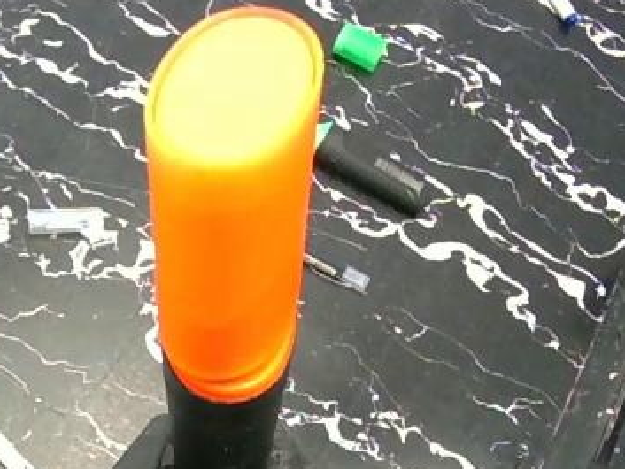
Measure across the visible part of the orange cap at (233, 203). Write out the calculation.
Physical span ≈ 1.5 cm
Edges: (151, 195), (307, 211)
Apparent span = √((307 − 151)² + (211 − 195)²) = 157 px
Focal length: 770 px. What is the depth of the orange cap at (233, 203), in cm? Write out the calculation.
Depth = focal length × physical span ÷ apparent span = 770 × 1.5 ÷ 157 = 7.4 cm
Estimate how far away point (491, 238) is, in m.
0.473
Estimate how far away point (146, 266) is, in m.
0.420
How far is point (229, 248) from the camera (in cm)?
7.1
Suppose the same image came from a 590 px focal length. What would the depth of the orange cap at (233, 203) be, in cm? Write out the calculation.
Depth = focal length × physical span ÷ apparent span = 590 × 1.5 ÷ 157 = 5.6 cm
